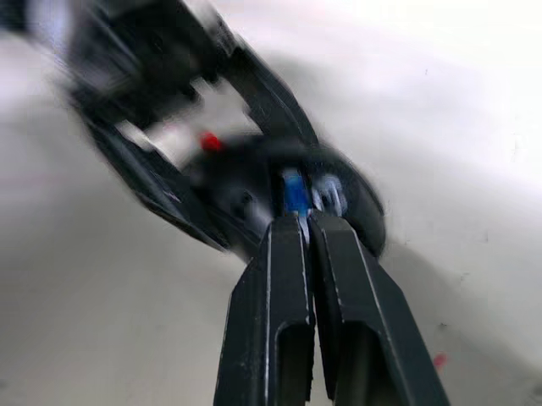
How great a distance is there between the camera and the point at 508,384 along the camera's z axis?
3.61 inches

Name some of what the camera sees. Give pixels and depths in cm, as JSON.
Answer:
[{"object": "battery", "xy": [294, 193], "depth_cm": 12.1}]

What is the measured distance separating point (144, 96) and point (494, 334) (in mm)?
158

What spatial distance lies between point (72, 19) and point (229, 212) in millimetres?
94

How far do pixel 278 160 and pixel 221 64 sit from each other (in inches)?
2.72

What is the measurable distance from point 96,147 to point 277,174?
72 mm

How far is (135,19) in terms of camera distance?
12.3cm

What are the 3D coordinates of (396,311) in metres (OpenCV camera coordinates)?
(0.023, 0.021, 0.061)

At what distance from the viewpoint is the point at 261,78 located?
158 millimetres

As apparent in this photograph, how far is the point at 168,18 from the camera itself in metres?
0.129

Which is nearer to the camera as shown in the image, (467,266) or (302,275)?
(302,275)

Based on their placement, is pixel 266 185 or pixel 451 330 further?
pixel 266 185

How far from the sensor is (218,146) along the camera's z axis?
0.149 m

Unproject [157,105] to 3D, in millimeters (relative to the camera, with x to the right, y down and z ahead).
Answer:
(-53, -44, 157)

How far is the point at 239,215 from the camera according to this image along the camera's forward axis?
12.5cm

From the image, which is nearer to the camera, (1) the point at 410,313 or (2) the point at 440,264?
(1) the point at 410,313

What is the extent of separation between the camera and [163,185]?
12.8 centimetres

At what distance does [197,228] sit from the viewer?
126mm
